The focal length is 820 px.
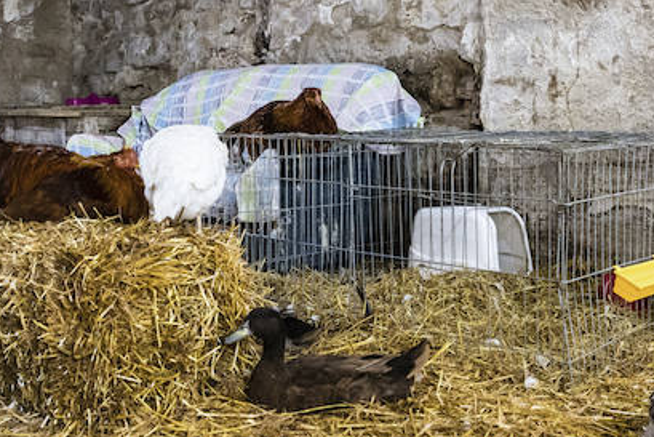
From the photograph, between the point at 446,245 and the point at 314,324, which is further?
the point at 446,245

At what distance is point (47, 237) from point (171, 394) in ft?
2.19

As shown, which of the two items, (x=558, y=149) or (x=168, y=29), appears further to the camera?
(x=168, y=29)

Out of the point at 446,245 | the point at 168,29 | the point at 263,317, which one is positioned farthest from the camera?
the point at 168,29

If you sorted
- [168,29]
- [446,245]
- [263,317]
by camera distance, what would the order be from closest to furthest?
[263,317], [446,245], [168,29]

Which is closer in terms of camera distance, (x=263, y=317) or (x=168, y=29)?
(x=263, y=317)

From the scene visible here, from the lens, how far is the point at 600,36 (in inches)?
153

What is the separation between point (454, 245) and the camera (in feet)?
11.4

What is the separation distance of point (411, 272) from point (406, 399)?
1.31 metres

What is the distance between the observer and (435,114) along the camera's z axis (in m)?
4.76

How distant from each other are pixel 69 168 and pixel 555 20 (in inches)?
95.9

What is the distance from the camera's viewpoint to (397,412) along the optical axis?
2.52 meters

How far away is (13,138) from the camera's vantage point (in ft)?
21.7

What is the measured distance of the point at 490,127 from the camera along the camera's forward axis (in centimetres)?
444

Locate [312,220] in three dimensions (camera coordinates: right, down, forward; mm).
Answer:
(-61, 2, 3772)

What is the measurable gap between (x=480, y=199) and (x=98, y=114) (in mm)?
3263

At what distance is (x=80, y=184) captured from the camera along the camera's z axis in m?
3.43

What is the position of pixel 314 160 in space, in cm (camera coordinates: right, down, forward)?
(-6, -27, 381)

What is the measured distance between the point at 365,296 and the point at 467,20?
77.5 inches

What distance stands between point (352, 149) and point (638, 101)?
1.37 meters

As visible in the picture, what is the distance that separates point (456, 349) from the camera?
3.06m

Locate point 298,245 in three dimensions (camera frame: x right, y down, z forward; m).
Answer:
(-0.12, 0.11, 3.71)

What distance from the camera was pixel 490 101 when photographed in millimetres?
4431
